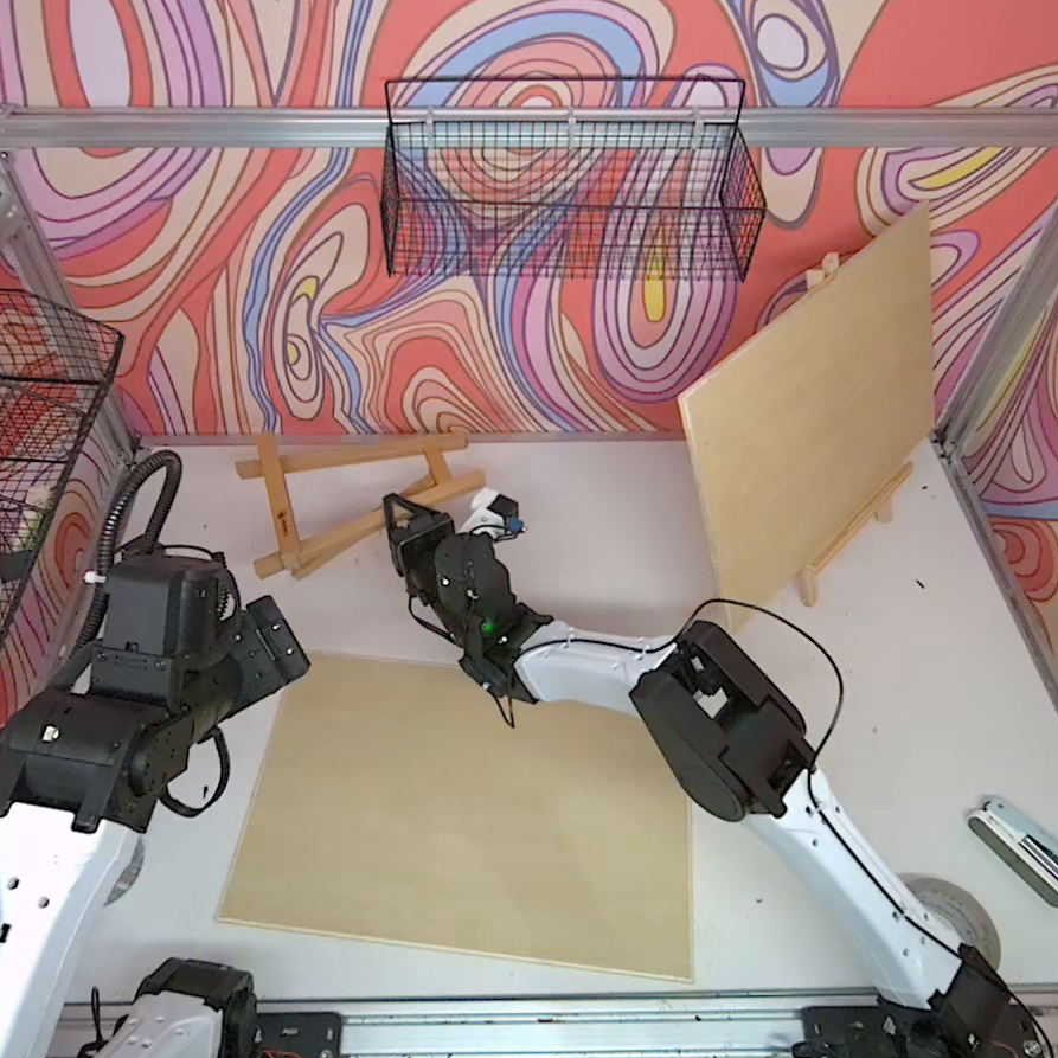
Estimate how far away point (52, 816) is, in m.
0.438
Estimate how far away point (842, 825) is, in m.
0.655
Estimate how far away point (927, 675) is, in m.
0.989
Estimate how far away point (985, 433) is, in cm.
120.7
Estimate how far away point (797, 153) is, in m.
0.965
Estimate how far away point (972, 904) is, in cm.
79.2
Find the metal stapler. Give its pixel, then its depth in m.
(1030, 848), 0.841 m
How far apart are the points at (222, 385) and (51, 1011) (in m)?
0.895
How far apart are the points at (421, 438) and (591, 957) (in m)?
0.728
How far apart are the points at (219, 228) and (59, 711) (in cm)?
71.6
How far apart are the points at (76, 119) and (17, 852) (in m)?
0.780
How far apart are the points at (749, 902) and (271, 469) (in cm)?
67.3
